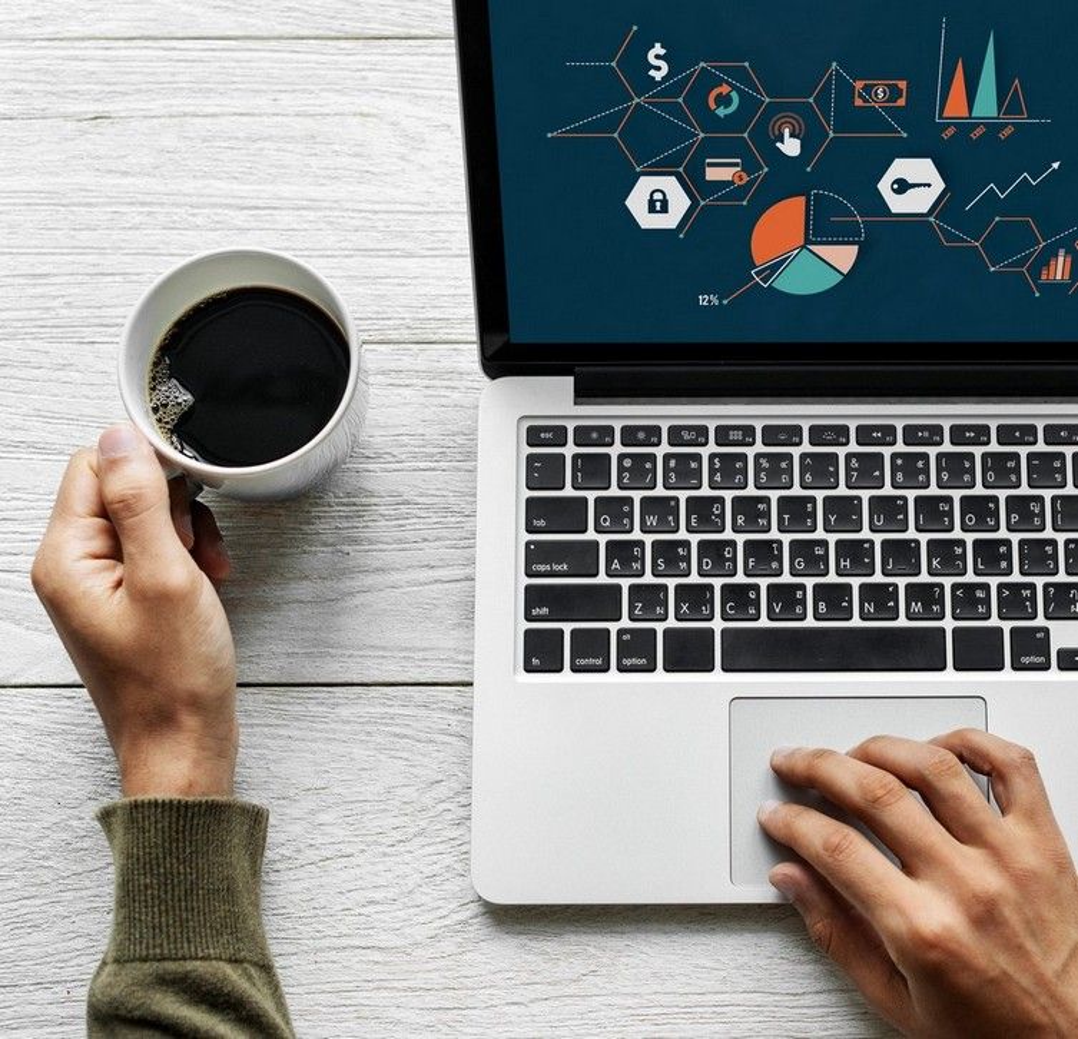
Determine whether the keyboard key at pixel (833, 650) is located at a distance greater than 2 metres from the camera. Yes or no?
No.
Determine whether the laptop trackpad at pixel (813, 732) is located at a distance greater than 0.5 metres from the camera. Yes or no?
Yes.
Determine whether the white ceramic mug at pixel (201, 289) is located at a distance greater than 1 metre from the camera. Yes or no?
No.
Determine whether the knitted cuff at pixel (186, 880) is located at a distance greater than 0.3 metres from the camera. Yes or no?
Yes.
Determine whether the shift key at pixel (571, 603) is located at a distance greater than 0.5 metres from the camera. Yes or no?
Yes.
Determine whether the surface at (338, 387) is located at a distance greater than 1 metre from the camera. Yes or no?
No.
